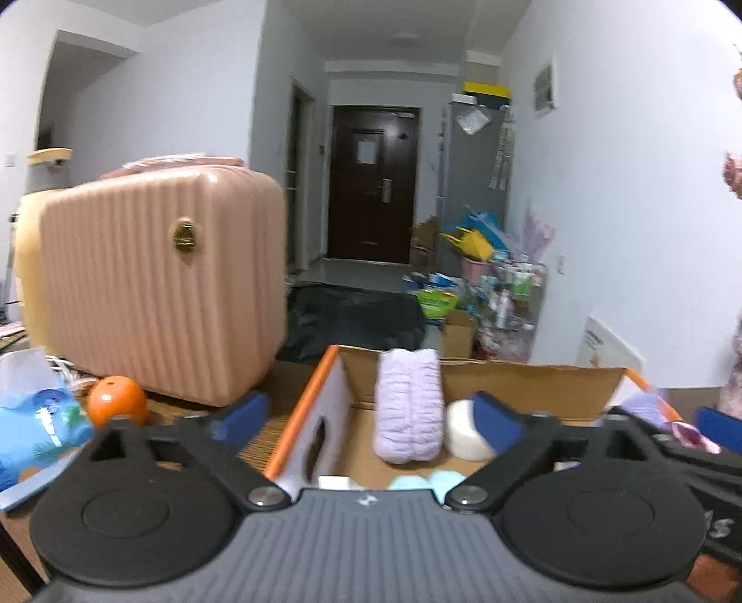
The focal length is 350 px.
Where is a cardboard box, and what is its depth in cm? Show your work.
Pixel: (459, 327)
Edges: (443, 333), (474, 335)
Apparent size = sqrt((474 - 443)^2 + (335 - 333)^2) = 31 px
True size ≈ 17.9 cm
Depth = focal length * true size / apparent size = 350 * 17.9 / 31 = 202.1 cm
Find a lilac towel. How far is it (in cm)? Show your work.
Pixel: (408, 394)
Edges: (376, 405), (443, 407)
Apparent size = sqrt((443 - 376)^2 + (407 - 405)^2) = 67 px
True size ≈ 5.6 cm
Depth = focal length * true size / apparent size = 350 * 5.6 / 67 = 29.3 cm
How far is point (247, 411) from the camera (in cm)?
12.3
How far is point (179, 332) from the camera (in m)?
0.281
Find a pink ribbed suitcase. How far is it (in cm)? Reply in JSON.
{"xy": [163, 266], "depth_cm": 26.1}
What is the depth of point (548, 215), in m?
1.706
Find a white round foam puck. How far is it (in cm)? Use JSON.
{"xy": [464, 442], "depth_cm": 27.4}
